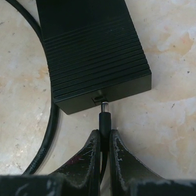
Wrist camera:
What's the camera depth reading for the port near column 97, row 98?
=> 14.8 centimeters
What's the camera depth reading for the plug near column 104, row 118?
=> 14.4 centimeters
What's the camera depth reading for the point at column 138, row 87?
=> 14.6 centimeters
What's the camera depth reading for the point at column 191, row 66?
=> 15.7 centimeters
